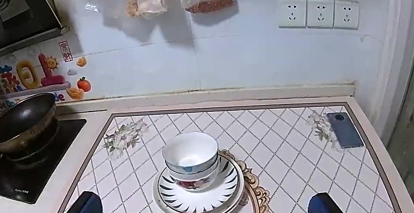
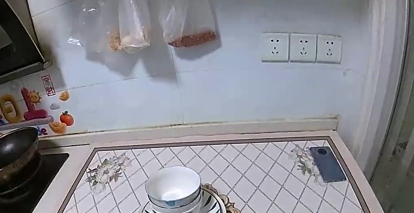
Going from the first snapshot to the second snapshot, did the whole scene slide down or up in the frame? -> down
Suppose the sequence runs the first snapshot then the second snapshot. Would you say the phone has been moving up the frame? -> no
